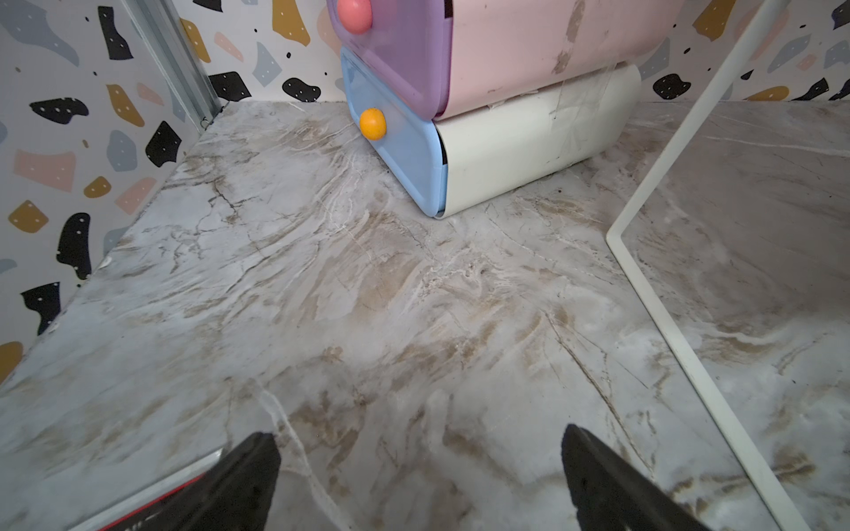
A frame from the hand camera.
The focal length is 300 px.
### How much approach distance remains between the fingertips and the white shelf leg located at column 656, row 308? No need to be exact.
106 millimeters

### In image terms, is the white shelf leg located at column 656, row 308 left of the end effector? Answer yes or no.
no

